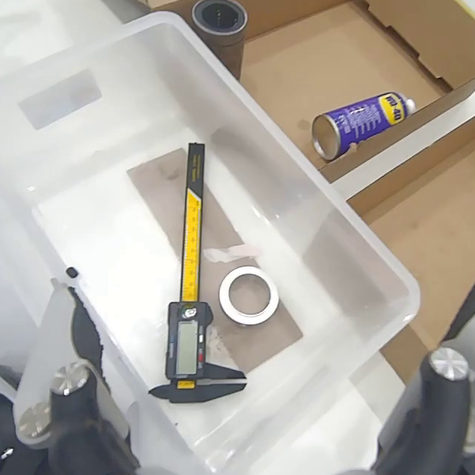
**Question:** Before I go further, how long is the can @ x=335, y=131? I need it in m.
**Answer:** 0.100 metres.

**Question:** Grasp planning: width of the can @ x=335, y=131? I need it in m.
**Answer:** 0.035 metres.

**Question:** Which is closer to where the photo was taken from, the yellow-and-black ruler @ x=194, y=380 or the can @ x=335, y=131?
**Answer:** The yellow-and-black ruler.

